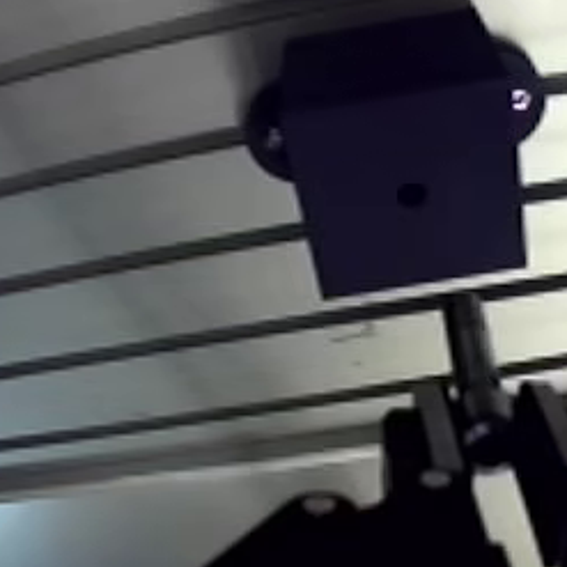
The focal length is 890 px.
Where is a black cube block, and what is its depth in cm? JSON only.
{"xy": [405, 166], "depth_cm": 28.1}
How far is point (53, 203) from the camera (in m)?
0.37
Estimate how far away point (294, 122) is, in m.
0.27
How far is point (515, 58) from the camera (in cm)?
32.2
